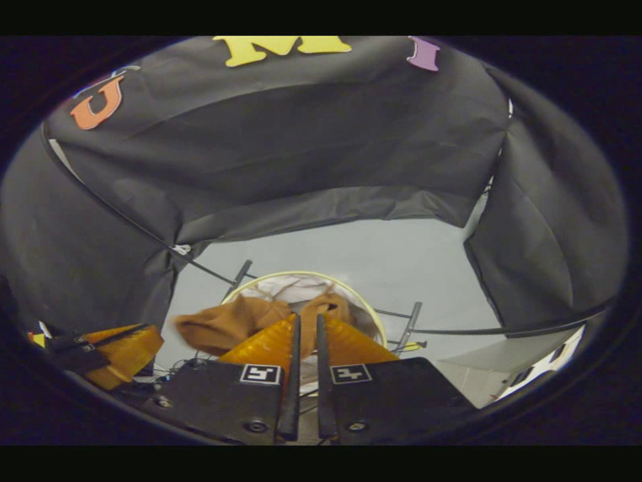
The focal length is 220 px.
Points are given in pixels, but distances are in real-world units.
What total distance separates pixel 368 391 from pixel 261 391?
0.039m

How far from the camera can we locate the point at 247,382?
6.2 centimetres

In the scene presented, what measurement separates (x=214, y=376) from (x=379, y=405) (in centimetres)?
6.3

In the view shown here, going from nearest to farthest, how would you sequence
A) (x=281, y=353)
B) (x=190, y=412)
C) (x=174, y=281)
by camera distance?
(x=190, y=412) < (x=281, y=353) < (x=174, y=281)

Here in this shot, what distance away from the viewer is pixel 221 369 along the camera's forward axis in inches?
2.66

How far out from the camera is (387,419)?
0.145 feet

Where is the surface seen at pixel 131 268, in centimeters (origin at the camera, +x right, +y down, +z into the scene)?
(-76.0, 10.0, 63.5)

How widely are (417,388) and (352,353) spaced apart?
4.5 centimetres

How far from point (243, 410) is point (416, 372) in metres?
0.069

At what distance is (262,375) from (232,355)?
2.8 centimetres

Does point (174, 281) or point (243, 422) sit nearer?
point (243, 422)

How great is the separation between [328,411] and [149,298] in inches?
43.83

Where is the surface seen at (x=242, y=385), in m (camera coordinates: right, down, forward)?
(-0.028, 0.059, 0.060)

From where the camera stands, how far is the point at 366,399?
0.055 metres

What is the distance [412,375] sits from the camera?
0.221 ft

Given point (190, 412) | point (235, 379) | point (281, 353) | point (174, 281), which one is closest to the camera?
point (190, 412)

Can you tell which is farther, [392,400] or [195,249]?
[195,249]

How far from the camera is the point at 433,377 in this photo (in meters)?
0.064

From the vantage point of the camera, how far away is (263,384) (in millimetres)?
63

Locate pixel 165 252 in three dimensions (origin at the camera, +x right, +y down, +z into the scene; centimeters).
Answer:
(-64.5, 3.8, 75.3)

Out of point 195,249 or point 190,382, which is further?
point 195,249

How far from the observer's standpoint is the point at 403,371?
0.233ft

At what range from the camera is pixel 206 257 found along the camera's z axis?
2.977 feet
